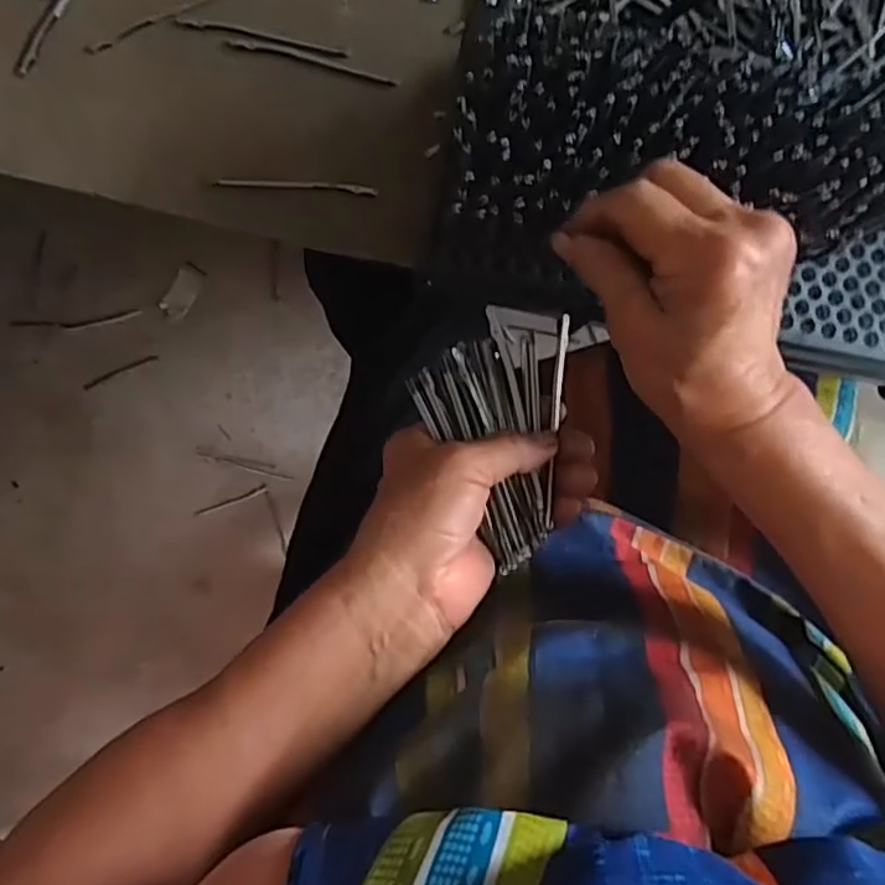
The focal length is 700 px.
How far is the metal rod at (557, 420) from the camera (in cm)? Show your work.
Endpoints: (564, 314), (545, 524)
Real size ≈ 10.5 cm
Apparent size = √((564 - 545)² + (524 - 314)²) = 211 px
Depth = focal length · real size / apparent size = 700 · 10.5 / 211 = 34.8 cm
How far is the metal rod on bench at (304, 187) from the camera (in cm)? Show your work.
Endpoints: (213, 181), (378, 191)
Real size ≈ 10.5 cm
Apparent size = √((378 - 213)² + (191 - 181)²) = 165 px
Depth = focal length · real size / apparent size = 700 · 10.5 / 165 = 44.5 cm
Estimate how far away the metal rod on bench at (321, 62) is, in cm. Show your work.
Endpoints: (224, 39), (397, 82)
Real size ≈ 11.2 cm
Apparent size = √((397 - 224)² + (82 - 39)²) = 178 px
Depth = focal length · real size / apparent size = 700 · 11.2 / 178 = 44.0 cm
